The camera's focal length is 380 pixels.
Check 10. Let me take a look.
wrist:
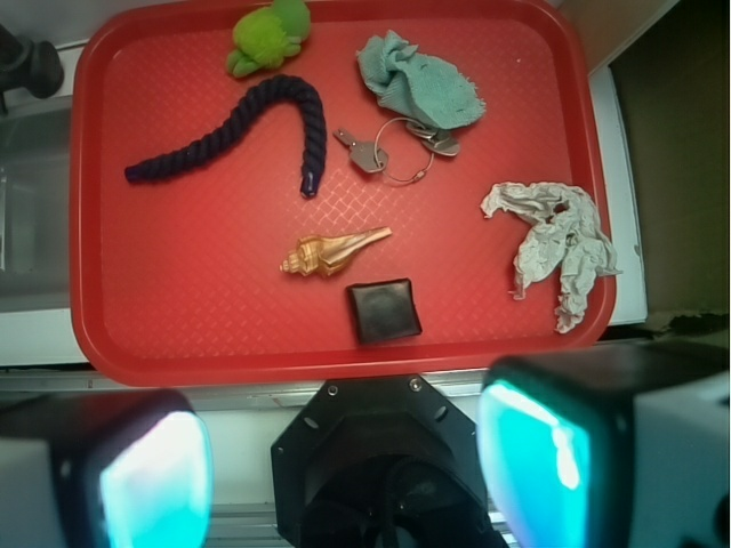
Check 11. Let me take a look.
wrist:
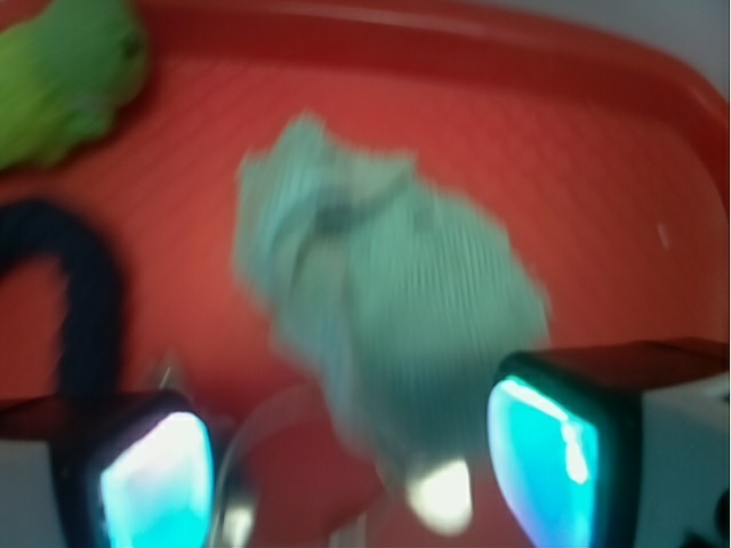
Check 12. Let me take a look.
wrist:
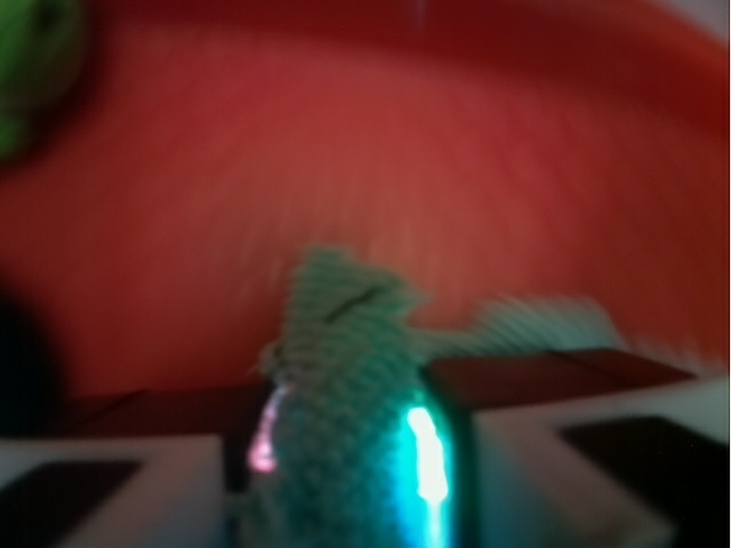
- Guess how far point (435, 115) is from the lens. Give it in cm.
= 9.9
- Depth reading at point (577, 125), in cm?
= 10.3
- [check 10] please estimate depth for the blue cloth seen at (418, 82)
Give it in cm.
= 29.6
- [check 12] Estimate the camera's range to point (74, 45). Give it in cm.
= 7.6
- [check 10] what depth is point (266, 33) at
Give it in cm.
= 29.2
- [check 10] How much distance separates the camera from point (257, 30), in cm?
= 29.1
